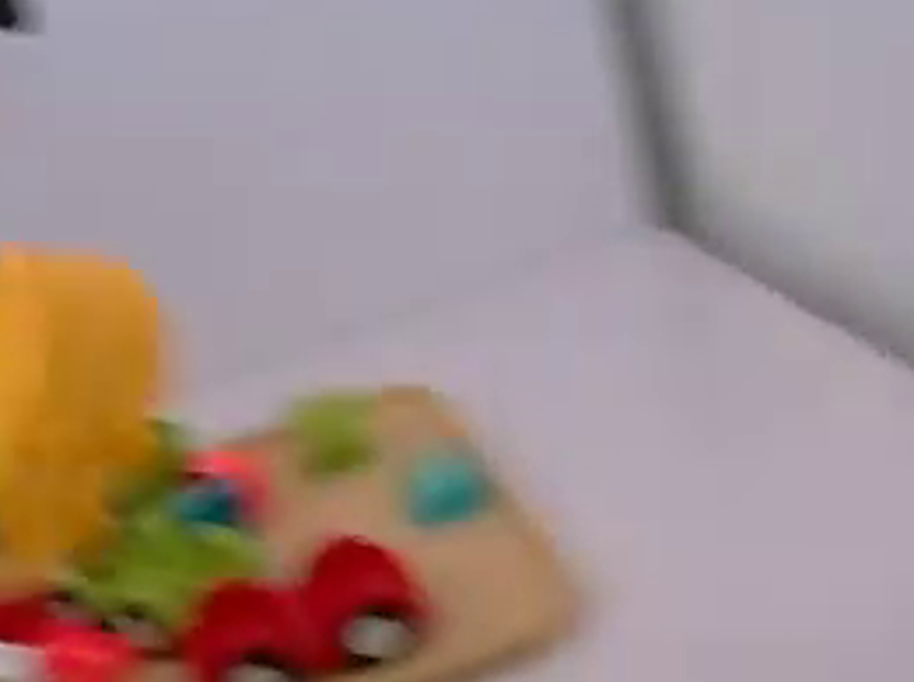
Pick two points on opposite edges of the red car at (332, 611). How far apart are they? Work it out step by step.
True size ≈ 9.0 cm
Opposite edges: (189, 670), (413, 579)
Apparent size = √((413 − 189)² + (670 − 579)²) = 242 px
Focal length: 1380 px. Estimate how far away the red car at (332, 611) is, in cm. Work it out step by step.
Distance = focal length × true size ÷ apparent size = 1380 × 9.0 ÷ 242 = 51.3 cm
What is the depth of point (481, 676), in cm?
50.4
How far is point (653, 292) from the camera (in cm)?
79.0
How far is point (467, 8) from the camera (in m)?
0.81
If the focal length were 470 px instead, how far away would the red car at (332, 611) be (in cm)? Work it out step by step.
Distance = focal length × true size ÷ apparent size = 470 × 9.0 ÷ 242 = 17.5 cm
